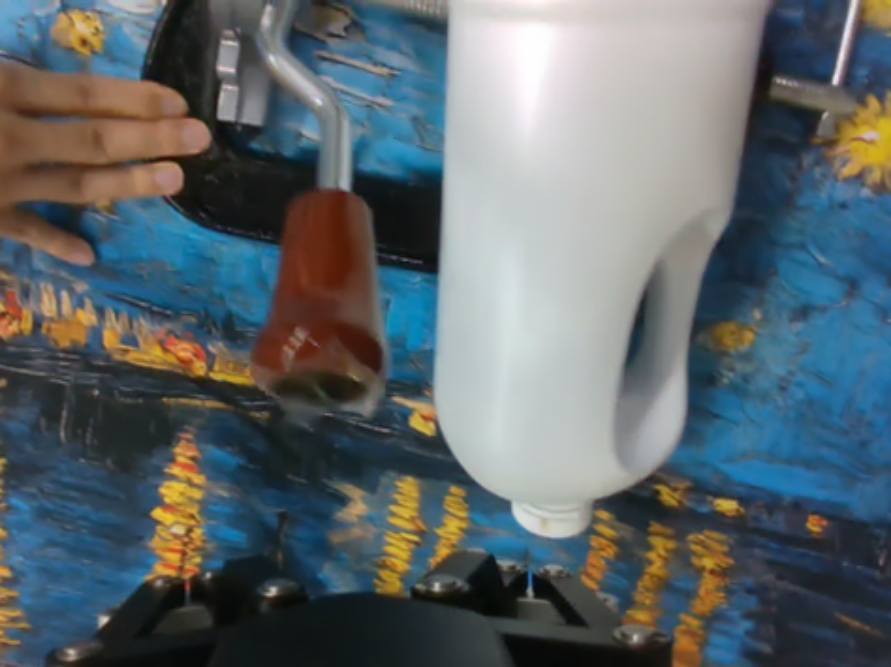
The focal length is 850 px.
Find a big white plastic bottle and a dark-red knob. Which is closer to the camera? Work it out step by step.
Big white plastic bottle: at (578, 245), depth ≈ 33.5 cm
Dark-red knob: at (320, 299), depth ≈ 24.6 cm
Depths: 24.6 < 33.5
Closer to the camera: dark-red knob
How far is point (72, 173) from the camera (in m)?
0.397
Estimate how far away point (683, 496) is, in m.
0.483
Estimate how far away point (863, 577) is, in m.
0.495
